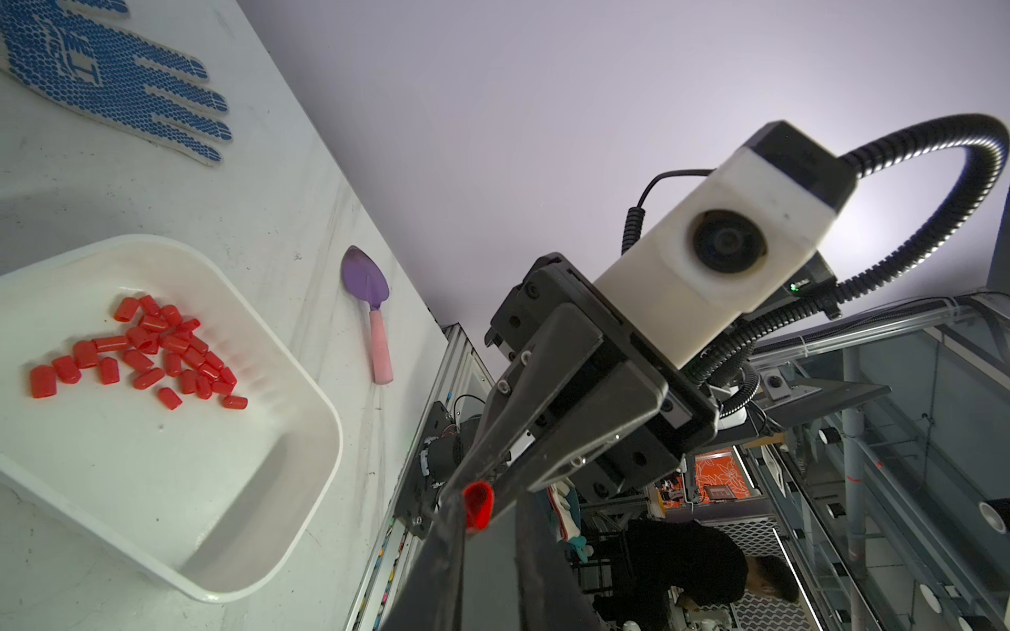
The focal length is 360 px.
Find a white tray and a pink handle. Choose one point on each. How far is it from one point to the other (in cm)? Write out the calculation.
White tray: at (198, 485), depth ≈ 29.8 cm
Pink handle: at (380, 345), depth ≈ 52.4 cm
Offset in the image plane ≈ 12.0 cm
Depth offset = 52.4 − 29.8 = 22.6 cm
Straight-line distance = √(offset in the image plane² + depth offset²) = √(12.0² + 22.6²) = 25.6 cm
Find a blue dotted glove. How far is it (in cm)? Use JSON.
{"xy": [96, 69], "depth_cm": 31.8}
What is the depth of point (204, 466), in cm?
30.5
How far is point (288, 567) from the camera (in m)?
0.344
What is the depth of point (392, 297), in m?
0.624
